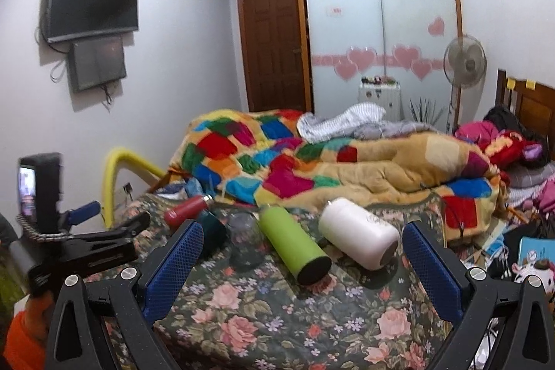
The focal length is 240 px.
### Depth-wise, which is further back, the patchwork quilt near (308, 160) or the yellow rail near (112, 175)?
the yellow rail

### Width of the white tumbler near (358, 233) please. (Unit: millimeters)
~81 mm

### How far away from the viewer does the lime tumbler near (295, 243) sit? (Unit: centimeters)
~36.9 cm

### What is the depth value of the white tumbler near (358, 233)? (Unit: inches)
~13.9 in

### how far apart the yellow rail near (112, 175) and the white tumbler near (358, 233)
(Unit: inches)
~55.8 in

